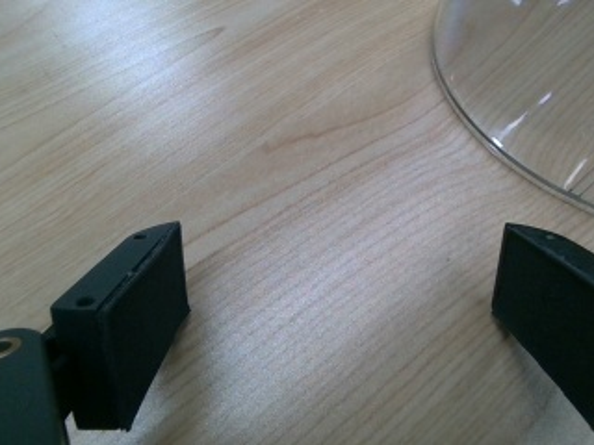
The surface at 270,356 lies at roughly 9.6 cm from the camera.
The distance of the surface at 91,123 from the surface at 290,86 is about 6.7 cm.
The distance from the camera to the surface at 106,390 is 6.3 cm.
The straight-line distance between the surface at 106,390 and the surface at 459,356 is 7.6 cm.
The surface at 234,234 appears at a camera distance of 11.2 cm.
